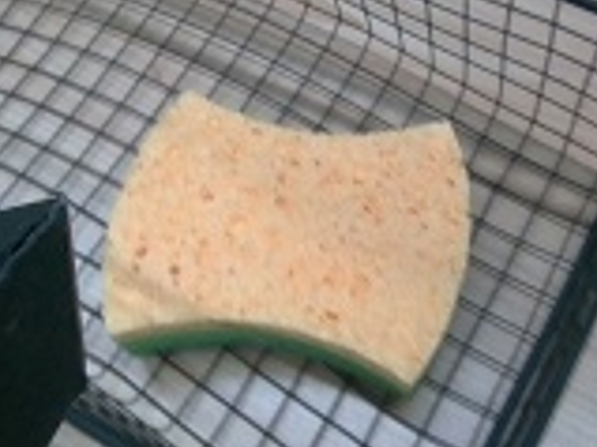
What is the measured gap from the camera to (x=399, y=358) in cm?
20.8

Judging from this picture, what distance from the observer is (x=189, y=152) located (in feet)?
0.797

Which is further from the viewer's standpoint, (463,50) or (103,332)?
(463,50)

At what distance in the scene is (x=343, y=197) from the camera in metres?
0.230

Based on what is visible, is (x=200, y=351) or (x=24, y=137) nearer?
(x=200, y=351)

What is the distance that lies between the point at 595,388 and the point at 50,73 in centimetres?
21.3

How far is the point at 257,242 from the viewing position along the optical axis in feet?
0.748

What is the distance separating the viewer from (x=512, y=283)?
0.241 meters

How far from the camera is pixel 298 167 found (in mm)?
236

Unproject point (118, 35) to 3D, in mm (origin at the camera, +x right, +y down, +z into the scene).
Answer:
(-65, -69, 303)

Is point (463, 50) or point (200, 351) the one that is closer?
point (200, 351)

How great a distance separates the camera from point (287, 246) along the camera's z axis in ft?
0.741

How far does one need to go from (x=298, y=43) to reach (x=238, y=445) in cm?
13.9

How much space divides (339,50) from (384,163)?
70mm

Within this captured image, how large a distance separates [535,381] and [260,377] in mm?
78

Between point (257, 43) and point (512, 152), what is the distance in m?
0.100

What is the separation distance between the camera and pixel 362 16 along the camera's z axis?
290mm

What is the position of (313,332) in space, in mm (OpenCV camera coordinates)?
(4, 28, 214)

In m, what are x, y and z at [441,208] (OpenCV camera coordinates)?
(0.040, -0.004, 0.225)

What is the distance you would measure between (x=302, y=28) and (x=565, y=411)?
0.158 metres

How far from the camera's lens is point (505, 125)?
0.869ft
